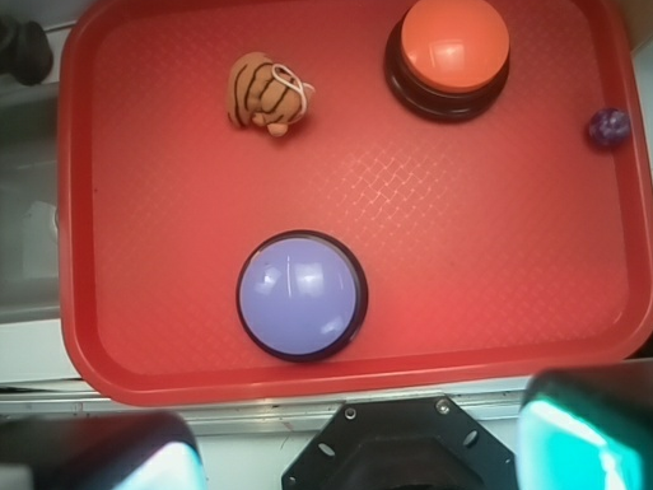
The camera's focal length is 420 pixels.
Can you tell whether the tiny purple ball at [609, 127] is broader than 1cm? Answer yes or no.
yes

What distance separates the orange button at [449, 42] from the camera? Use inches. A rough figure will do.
10in.

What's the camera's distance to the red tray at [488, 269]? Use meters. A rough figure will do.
0.29m from the camera.

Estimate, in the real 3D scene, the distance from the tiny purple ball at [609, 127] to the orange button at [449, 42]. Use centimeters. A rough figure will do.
~12cm

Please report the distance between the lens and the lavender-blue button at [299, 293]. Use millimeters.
Around 246mm.

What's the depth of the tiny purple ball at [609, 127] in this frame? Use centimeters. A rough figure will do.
28cm from the camera.

